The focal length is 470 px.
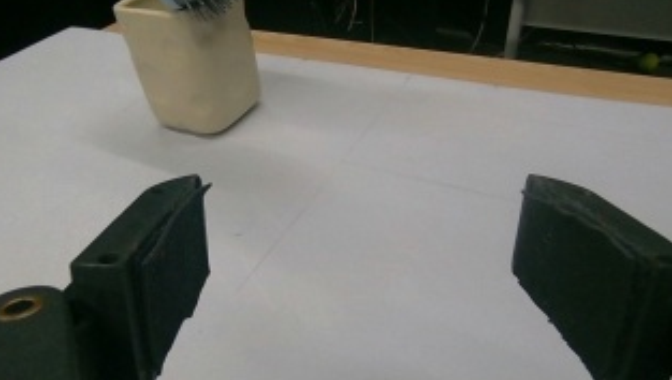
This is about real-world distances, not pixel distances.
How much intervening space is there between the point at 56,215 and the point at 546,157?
35.4 centimetres

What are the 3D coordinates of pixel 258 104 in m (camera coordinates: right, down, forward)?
(-0.072, -0.080, 0.433)

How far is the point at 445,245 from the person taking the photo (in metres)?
0.28

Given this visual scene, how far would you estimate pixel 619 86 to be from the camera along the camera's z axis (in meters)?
0.44

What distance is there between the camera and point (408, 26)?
1.83 meters

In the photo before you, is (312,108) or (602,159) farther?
(312,108)

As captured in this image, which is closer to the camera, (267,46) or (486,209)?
(486,209)

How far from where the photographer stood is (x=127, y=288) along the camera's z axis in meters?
0.07

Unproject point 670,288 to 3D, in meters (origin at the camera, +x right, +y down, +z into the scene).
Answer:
(0.048, 0.014, 0.067)

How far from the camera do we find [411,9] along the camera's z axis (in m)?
1.77

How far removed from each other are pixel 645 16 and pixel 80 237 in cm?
165.6

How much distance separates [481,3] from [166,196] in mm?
1733

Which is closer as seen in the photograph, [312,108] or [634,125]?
[634,125]

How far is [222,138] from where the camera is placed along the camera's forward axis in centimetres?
39.3

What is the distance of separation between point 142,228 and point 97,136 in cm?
38.9

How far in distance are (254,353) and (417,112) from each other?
9.66 inches

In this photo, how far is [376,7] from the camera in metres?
1.98

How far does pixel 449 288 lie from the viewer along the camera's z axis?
0.837 ft

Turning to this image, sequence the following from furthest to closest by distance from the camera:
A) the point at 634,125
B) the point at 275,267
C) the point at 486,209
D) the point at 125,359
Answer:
the point at 634,125 → the point at 486,209 → the point at 275,267 → the point at 125,359

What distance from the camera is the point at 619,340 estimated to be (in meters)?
0.07

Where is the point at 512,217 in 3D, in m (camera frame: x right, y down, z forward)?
(0.109, 0.017, 0.292)

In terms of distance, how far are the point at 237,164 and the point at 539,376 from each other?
24.9cm

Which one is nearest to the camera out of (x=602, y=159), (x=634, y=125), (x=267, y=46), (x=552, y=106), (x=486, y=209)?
(x=486, y=209)
